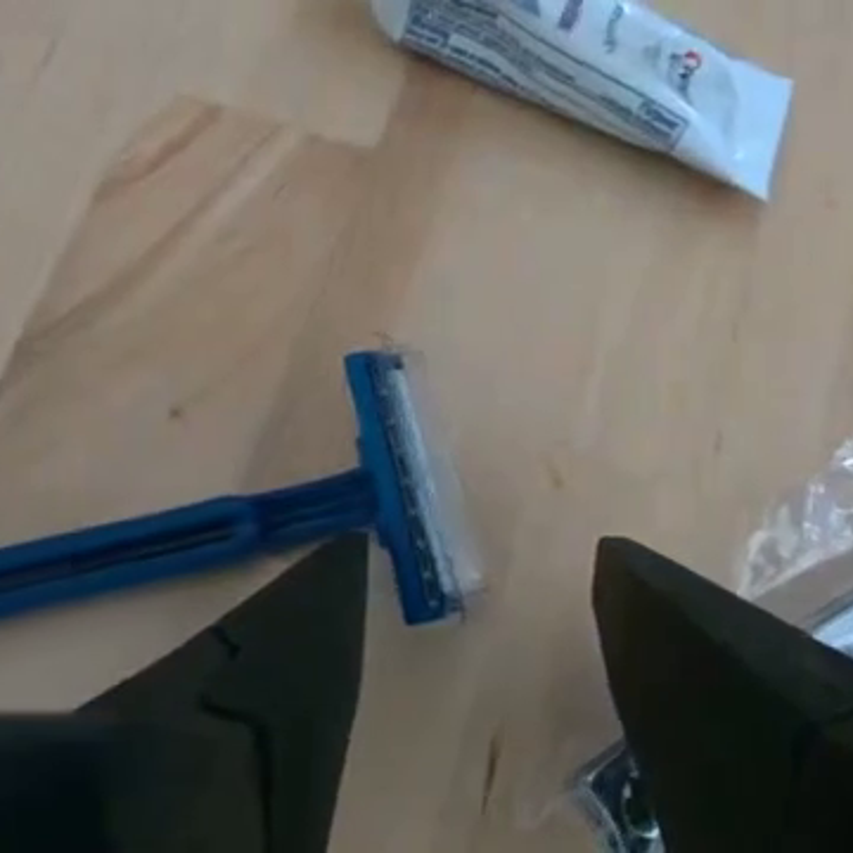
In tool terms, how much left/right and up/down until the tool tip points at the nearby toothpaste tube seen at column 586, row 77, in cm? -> right 2cm; up 7cm
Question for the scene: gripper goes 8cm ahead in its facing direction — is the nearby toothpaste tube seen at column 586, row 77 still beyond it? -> nope
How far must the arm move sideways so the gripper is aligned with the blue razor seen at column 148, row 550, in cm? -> left 5cm
